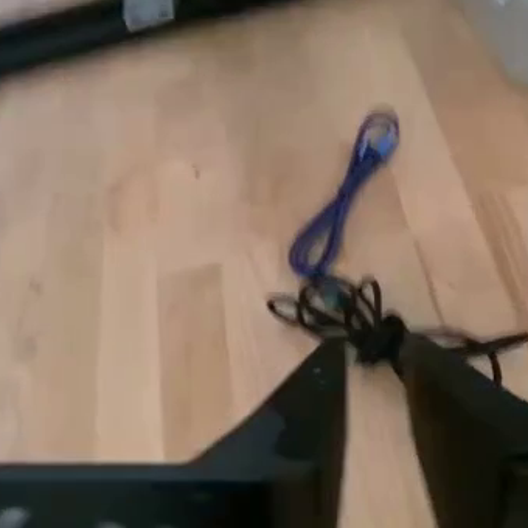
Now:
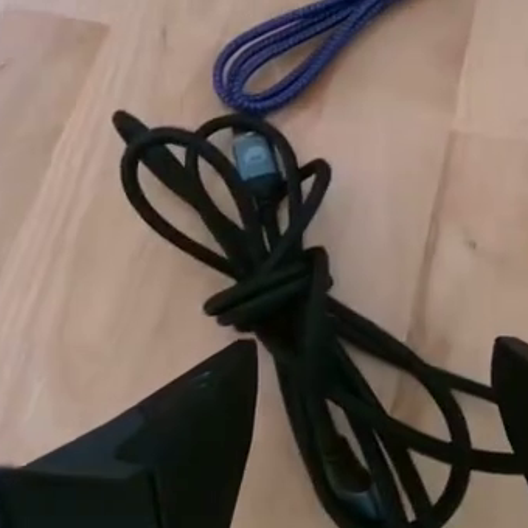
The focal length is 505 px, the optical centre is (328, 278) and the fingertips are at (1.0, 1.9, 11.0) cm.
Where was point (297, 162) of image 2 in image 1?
[352, 284]
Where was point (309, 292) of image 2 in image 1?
[402, 336]
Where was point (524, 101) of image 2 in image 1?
[437, 207]
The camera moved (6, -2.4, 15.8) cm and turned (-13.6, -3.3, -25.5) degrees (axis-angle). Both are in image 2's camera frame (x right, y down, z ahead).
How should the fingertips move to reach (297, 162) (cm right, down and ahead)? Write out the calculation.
Match in image 1: (352, 284)
Lens distortion: small
Without the rotation = (352, 284) rotated by (13.6, 3.3, 25.5) degrees = (403, 183)
Disparity in x = 403 - 297 = 106 px
Pixels from centre = 403 - 328 = 75 px
Depth = (focal length * move right - pixels from centre * move ahead) / disparity = (505 * 6 - 75 * 15.8) / 106 = (3030 - 1185) / 106 = 1845 / 106 = 17.4 cm
Right of the camera = (x - centre x) * depth / focal length = (297 - 328) * 17.4 / 505 = -1.1 cm
Down from the camera = (y - centre y) * depth / focal length = (162 - 278) * 17.4 / 505 = -4.0 cm
From the fingertips = (right, down, depth) - fingertips = (-1.1, -4.0, 17.4) - (1.0, 1.9, 11.0) = (-2.1, -5.9, 6.4) cm
If I closed now, would that point be between the fingertips? no
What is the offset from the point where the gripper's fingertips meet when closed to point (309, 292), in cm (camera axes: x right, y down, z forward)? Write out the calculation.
Match in image 1: (402, 336)
Lens distortion: small
Without the rotation = (402, 336) rotated by (13.6, 3.3, 25.5) degrees = (425, 252)
Disparity in x = 425 - 309 = 116 px
Pixels from centre = 425 - 328 = 97 px
Depth = (focal length * move right - pixels from centre * move ahead) / disparity = (505 * 6 - 97 * 15.8) / 116 = (3030 - 1532.6) / 116 = 1497.4 / 116 = 12.9 cm
Right of the camera = (x - centre x) * depth / focal length = (309 - 328) * 12.9 / 505 = -0.5 cm
Down from the camera = (y - centre y) * depth / focal length = (292 - 278) * 12.9 / 505 = 0.4 cm
From the fingertips = (right, down, depth) - fingertips = (-0.5, 0.4, 12.9) - (1.0, 1.9, 11.0) = (-1.5, -1.5, 1.9) cm
If I closed now, would that point be between the fingertips? no
